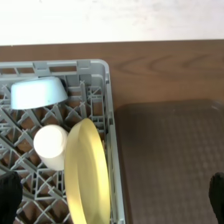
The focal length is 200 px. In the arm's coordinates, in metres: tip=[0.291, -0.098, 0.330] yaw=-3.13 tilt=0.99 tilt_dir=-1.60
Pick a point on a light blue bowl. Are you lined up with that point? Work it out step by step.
Light blue bowl: at (39, 93)
Where the gripper would land if it went straight down: (100, 216)
Gap right in the picture ~ -0.127 m
Gap up in the picture ~ 0.208 m
Picture right, in the arm's axes = (cos(yaw), sin(yaw)) = (cos(-3.13), sin(-3.13)) = (-1.000, -0.012)
Picture up, in the arm's axes = (-sin(yaw), cos(yaw)) = (0.012, -1.000)
Move = gap right * picture right + gap up * picture up = -0.127 * (-1.000, -0.012) + 0.208 * (0.012, -1.000) = (0.129, -0.206) m
Goal = tip + move = (0.291, -0.098) + (0.129, -0.206) = (0.420, -0.304) m
Length of the move = sqrt(0.129**2 + (-0.206)**2) = 0.243 m
Lined up (within 0.02 m)? 0.243 >= 0.02, so no
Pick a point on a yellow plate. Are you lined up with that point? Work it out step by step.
Yellow plate: at (87, 168)
Where the gripper would land if it went straight down: (100, 216)
Gap right in the picture ~ -0.023 m
Gap up in the picture ~ 0.065 m
Picture right, in the arm's axes = (cos(yaw), sin(yaw)) = (cos(-3.13), sin(-3.13)) = (-1.000, -0.012)
Picture up, in the arm's axes = (-sin(yaw), cos(yaw)) = (0.012, -1.000)
Move = gap right * picture right + gap up * picture up = -0.023 * (-1.000, -0.012) + 0.065 * (0.012, -1.000) = (0.024, -0.065) m
Goal = tip + move = (0.291, -0.098) + (0.024, -0.065) = (0.315, -0.163) m
Length of the move = sqrt(0.024**2 + (-0.065)**2) = 0.069 m
Lined up (within 0.02 m)? 0.069 >= 0.02, so no
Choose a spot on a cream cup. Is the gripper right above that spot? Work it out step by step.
Cream cup: at (51, 146)
Where the gripper would land if it went straight down: (100, 216)
Gap right in the picture ~ -0.086 m
Gap up in the picture ~ 0.101 m
Picture right, in the arm's axes = (cos(yaw), sin(yaw)) = (cos(-3.13), sin(-3.13)) = (-1.000, -0.012)
Picture up, in the arm's axes = (-sin(yaw), cos(yaw)) = (0.012, -1.000)
Move = gap right * picture right + gap up * picture up = -0.086 * (-1.000, -0.012) + 0.101 * (0.012, -1.000) = (0.087, -0.100) m
Goal = tip + move = (0.291, -0.098) + (0.087, -0.100) = (0.378, -0.198) m
Length of the move = sqrt(0.087**2 + (-0.100)**2) = 0.133 m
Lined up (within 0.02 m)? 0.133 >= 0.02, so no
